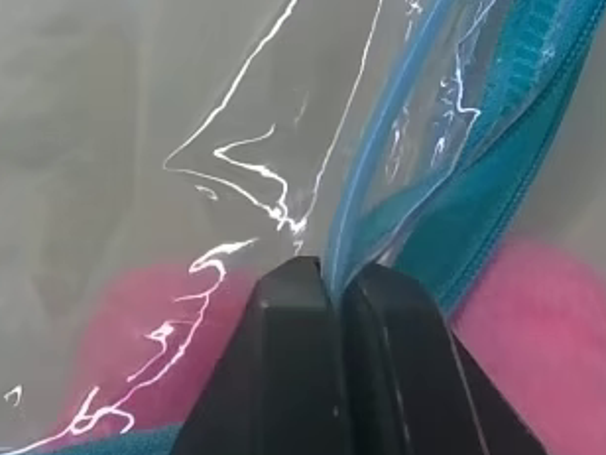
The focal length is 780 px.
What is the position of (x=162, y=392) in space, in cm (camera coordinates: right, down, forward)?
(-1.9, 2.2, 10.4)

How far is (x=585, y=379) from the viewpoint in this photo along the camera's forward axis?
0.340 ft

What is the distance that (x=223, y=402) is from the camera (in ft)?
0.22

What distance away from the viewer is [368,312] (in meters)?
0.07

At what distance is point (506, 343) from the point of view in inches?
4.12

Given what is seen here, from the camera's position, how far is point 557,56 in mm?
106

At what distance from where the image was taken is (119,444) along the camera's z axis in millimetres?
88

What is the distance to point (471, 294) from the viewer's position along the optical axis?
10.8cm

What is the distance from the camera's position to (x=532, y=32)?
10.7 centimetres

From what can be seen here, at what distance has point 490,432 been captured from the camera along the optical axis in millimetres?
65
